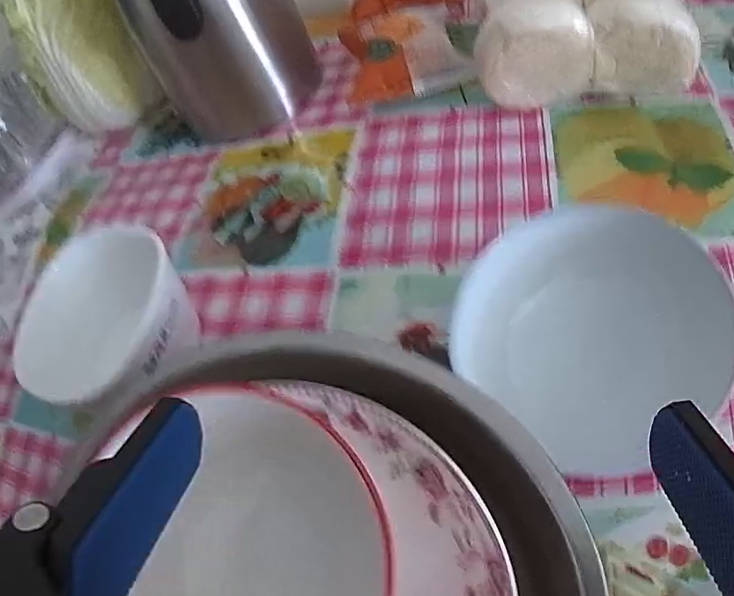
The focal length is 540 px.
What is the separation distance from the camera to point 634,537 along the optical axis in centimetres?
19.3

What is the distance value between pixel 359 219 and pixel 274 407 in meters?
0.181

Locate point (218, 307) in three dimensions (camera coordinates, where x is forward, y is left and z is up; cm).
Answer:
(32.8, 9.2, -0.7)

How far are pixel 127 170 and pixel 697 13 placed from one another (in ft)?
1.689

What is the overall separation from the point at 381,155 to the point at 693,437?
29.6cm

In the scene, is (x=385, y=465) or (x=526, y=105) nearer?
(x=385, y=465)

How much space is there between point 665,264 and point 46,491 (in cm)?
37.8

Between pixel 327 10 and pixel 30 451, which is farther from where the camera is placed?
pixel 327 10

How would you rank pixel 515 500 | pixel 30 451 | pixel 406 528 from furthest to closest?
pixel 30 451 → pixel 406 528 → pixel 515 500

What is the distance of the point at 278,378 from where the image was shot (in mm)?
217

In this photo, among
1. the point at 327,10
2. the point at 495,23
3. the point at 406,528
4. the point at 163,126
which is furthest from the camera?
the point at 327,10

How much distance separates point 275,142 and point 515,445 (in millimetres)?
304

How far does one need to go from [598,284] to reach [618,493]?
3.69 inches

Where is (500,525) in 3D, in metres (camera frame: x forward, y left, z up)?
(0.170, -0.044, -0.079)

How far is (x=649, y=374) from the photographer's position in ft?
0.643

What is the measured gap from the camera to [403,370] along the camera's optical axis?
0.663 ft

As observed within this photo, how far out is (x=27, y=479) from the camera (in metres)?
0.305

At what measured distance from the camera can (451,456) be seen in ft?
0.612

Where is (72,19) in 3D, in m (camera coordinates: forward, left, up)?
(0.356, 0.251, 0.219)

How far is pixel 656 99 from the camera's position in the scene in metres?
0.304

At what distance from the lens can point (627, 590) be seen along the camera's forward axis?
0.182 metres

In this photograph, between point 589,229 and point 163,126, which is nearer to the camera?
point 589,229

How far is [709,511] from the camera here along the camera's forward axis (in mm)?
74
